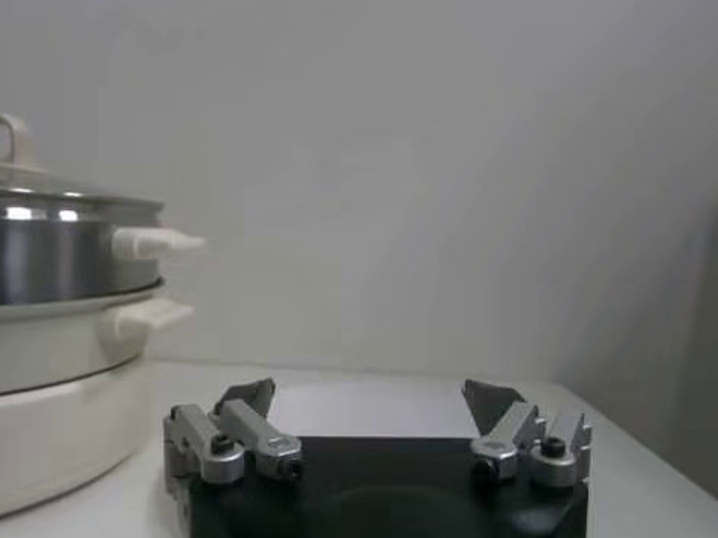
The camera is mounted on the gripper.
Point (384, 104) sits 69.4 centimeters from the camera.
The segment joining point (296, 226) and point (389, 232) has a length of 13.2 centimeters.
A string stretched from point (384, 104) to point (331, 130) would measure 8.2 centimeters.
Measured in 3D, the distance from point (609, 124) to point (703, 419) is 46.6 centimeters.
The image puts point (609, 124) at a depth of 70.6 centimeters.
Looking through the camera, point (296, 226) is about 70.7 centimeters away.
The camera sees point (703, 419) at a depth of 75.9 centimeters.
